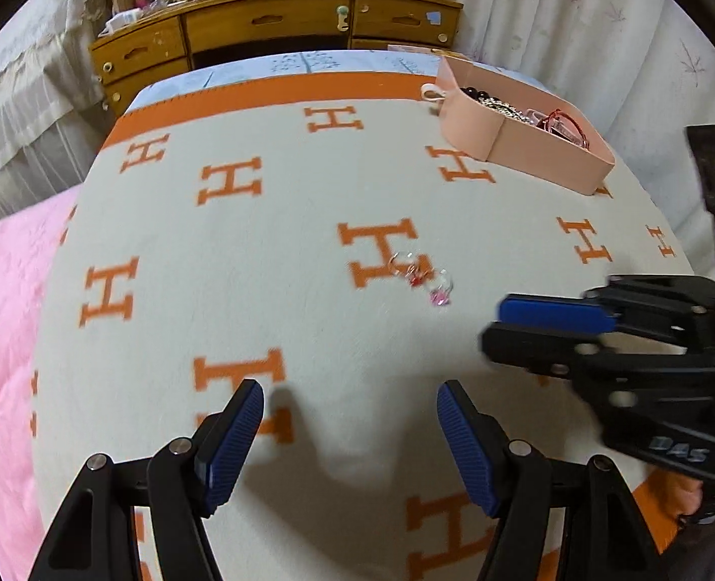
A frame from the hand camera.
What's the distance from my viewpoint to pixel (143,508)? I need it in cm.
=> 9.4 cm
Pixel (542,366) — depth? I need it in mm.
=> 106 mm
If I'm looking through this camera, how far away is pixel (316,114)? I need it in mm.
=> 241 mm
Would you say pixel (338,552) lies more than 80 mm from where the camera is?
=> yes
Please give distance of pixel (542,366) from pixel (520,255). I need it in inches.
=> 3.8 in
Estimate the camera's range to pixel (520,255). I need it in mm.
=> 181 mm
